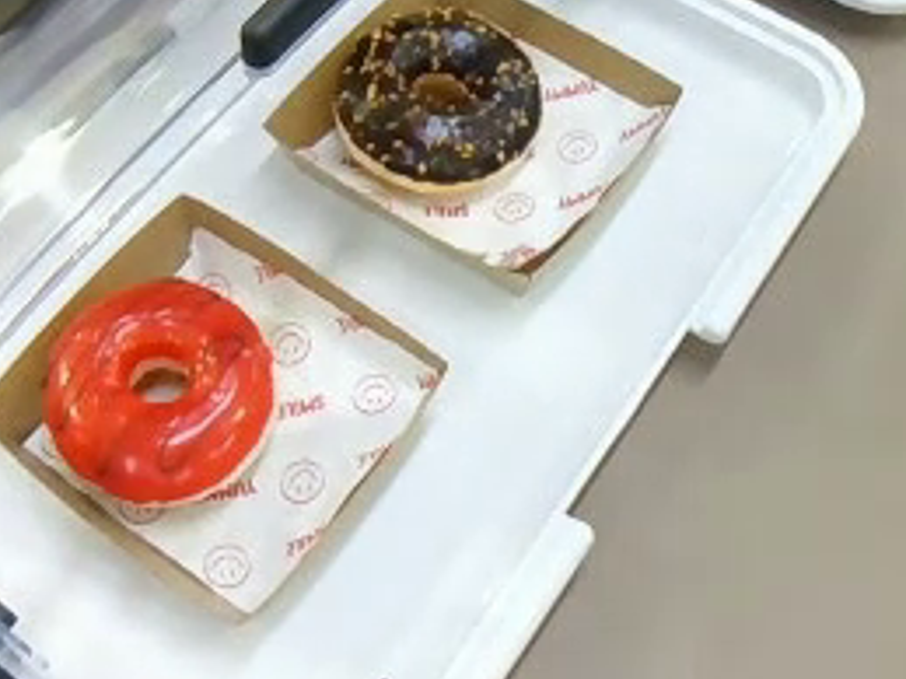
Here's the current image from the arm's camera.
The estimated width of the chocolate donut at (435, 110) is 9.1 centimeters.
